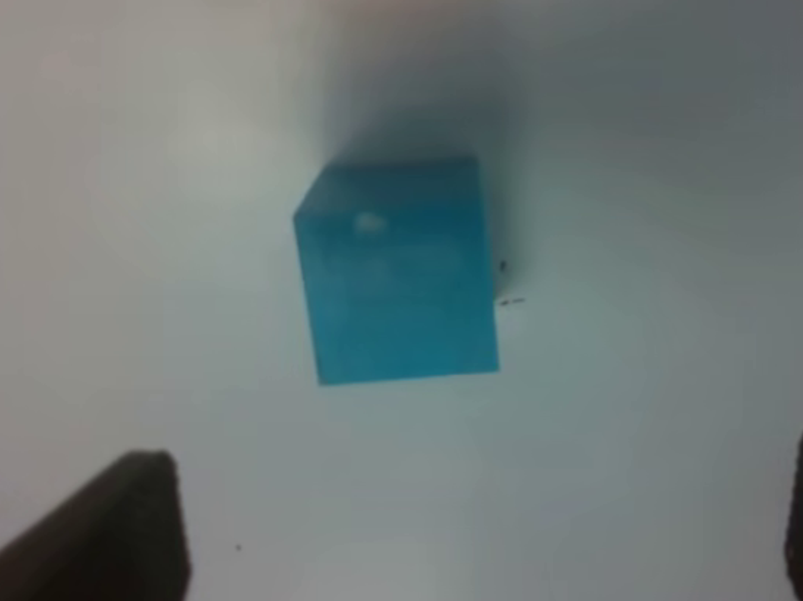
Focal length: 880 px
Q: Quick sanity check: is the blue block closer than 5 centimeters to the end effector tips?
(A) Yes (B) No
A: B
